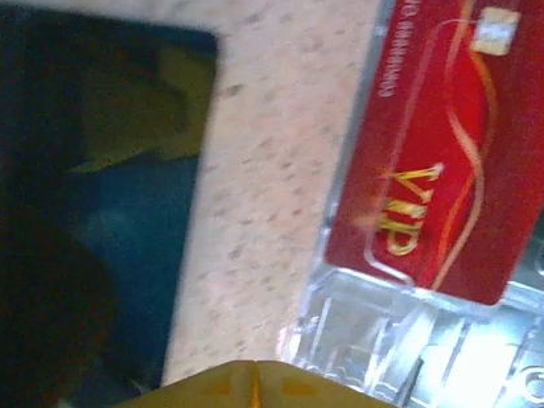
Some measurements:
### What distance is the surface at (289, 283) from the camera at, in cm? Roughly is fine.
15 centimeters

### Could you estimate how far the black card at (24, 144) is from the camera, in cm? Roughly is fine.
6 centimeters

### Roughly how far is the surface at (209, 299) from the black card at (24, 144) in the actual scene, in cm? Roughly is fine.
6 centimeters

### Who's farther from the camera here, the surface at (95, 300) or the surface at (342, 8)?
the surface at (342, 8)

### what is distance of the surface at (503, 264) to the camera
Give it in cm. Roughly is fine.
15 centimeters

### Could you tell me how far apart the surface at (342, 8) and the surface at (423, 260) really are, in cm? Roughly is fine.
8 centimeters

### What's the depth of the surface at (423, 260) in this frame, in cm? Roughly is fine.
16 centimeters

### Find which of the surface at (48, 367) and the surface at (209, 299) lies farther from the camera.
the surface at (209, 299)

